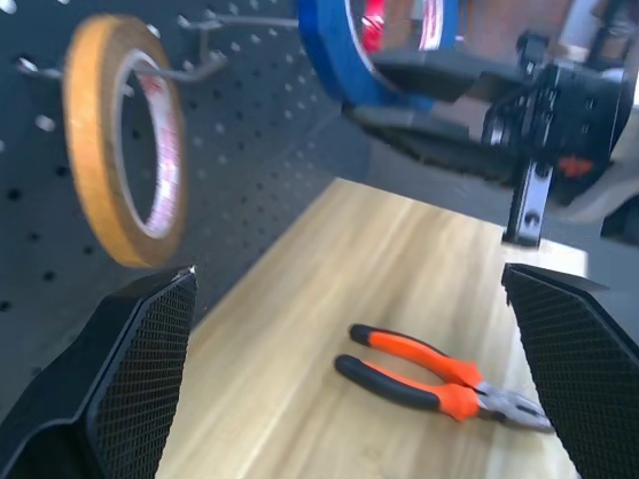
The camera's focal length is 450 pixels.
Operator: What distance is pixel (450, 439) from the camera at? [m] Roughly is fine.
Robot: 0.31 metres.
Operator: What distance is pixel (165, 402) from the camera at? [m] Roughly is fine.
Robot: 0.08 metres.
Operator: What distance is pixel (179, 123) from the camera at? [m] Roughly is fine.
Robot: 0.23 metres.
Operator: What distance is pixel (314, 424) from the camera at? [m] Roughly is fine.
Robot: 0.32 metres.
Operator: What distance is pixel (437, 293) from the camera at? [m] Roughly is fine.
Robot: 0.41 metres.
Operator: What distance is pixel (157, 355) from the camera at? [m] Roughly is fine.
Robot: 0.08 metres.
